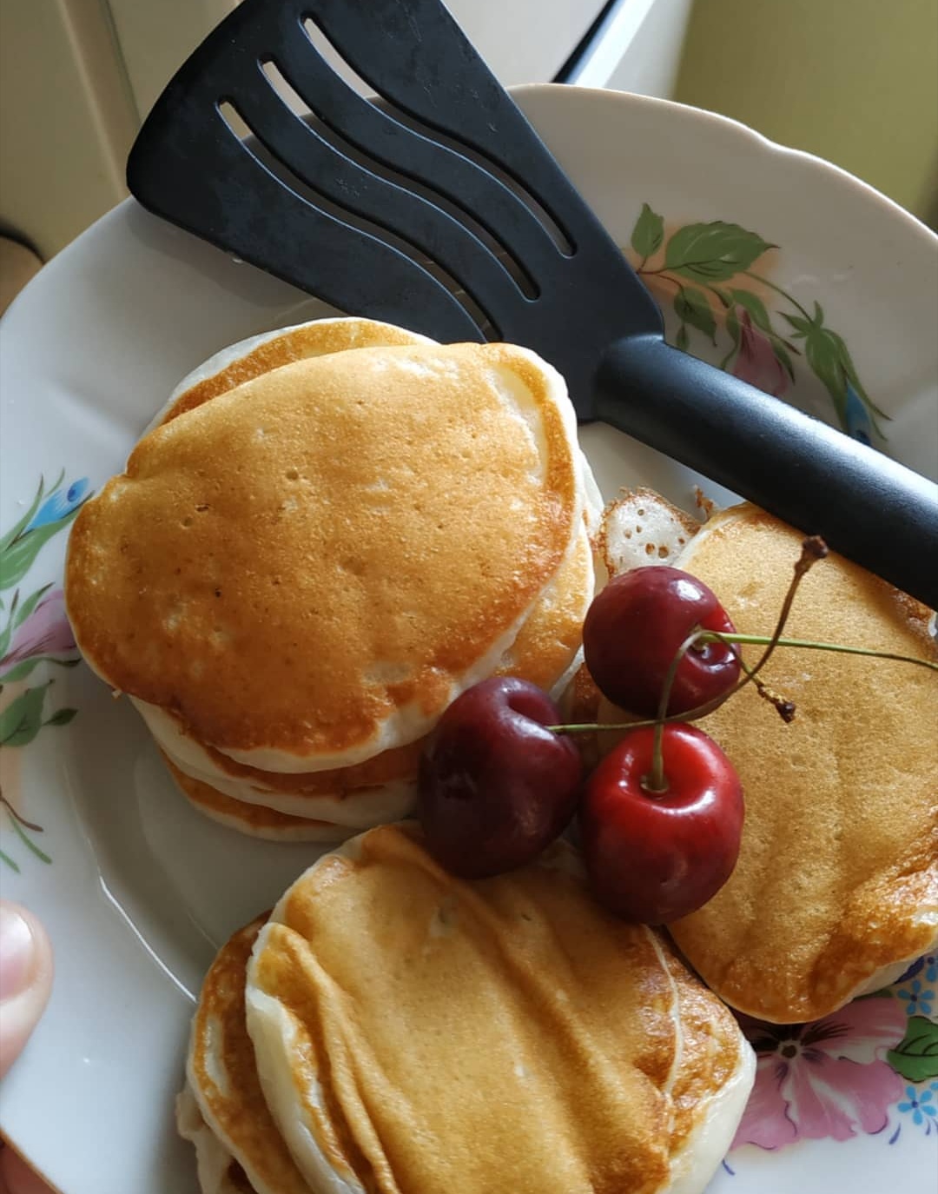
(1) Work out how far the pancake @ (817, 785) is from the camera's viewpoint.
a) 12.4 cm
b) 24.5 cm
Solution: b)
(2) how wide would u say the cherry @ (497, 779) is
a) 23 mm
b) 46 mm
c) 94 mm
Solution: a)
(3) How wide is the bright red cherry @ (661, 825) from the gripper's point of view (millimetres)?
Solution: 23 mm.
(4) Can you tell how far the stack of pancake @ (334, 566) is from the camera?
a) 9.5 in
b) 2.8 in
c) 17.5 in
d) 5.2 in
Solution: a)
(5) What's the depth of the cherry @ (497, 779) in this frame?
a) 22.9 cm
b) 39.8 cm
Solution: a)
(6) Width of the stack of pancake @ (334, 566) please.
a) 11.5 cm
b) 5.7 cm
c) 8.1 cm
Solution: c)
